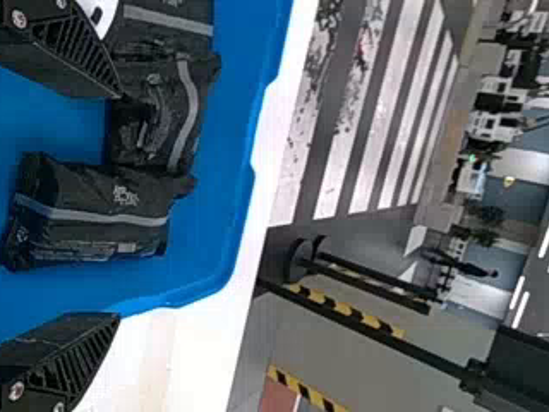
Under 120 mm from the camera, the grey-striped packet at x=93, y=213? no
